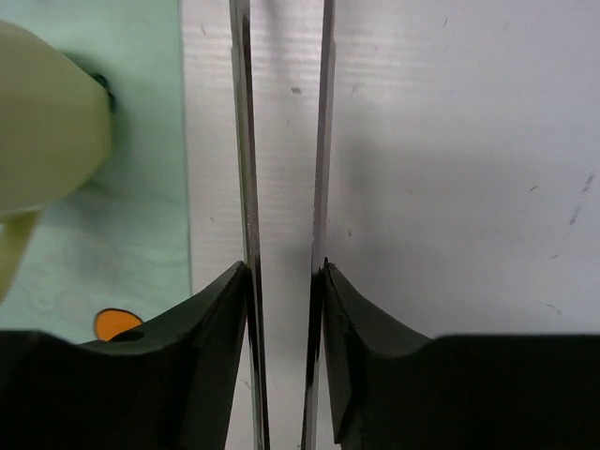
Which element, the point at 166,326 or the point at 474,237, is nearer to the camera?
the point at 166,326

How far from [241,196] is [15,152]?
0.324ft

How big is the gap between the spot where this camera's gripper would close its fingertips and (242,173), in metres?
0.068

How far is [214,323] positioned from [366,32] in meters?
0.147

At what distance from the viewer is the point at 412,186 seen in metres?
0.184

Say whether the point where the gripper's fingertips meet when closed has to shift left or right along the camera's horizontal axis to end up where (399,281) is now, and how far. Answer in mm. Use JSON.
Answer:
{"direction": "right", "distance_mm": 60}

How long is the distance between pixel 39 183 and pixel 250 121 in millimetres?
95

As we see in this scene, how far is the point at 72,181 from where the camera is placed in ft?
0.520

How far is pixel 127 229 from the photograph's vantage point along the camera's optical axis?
209mm

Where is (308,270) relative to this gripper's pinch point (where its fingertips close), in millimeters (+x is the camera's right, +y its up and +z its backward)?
(11, -5, -54)

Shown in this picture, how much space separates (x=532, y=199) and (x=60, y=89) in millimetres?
216

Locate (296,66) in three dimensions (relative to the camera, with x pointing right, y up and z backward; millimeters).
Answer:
(-2, 79, -176)

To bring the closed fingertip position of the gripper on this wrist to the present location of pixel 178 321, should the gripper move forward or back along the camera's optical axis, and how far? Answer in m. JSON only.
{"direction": "back", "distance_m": 0.063}

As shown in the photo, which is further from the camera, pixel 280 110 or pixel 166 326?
pixel 280 110

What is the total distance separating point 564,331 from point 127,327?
0.829 feet

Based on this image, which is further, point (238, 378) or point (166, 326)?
point (238, 378)

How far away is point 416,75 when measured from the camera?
17.0cm

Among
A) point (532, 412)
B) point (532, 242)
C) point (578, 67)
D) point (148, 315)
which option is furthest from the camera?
point (148, 315)

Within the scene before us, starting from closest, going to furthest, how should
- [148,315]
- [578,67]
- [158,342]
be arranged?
[158,342]
[578,67]
[148,315]

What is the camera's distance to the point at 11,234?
0.150 metres

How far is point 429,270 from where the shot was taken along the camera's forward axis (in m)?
0.195

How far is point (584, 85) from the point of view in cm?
16.4

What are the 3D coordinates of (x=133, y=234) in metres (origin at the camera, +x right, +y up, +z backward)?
(-0.096, -0.002, -0.210)

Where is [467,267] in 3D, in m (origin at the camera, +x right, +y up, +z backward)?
(0.088, -0.020, -0.192)

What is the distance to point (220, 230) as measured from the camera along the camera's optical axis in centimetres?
20.3

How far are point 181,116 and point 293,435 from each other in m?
0.206

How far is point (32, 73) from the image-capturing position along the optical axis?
0.421 ft
